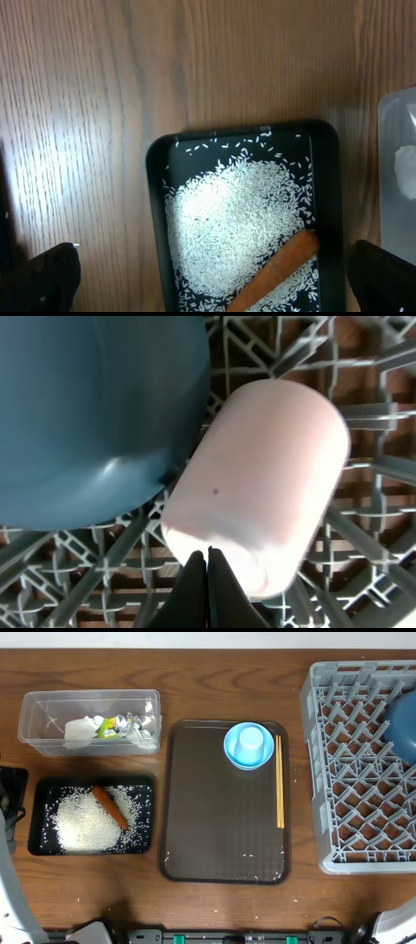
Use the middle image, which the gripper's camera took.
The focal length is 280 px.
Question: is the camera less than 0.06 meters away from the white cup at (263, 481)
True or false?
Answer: False.

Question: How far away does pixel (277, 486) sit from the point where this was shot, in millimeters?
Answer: 111

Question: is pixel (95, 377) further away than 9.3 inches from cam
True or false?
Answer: False.

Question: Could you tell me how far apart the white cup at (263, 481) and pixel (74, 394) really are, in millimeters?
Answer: 97

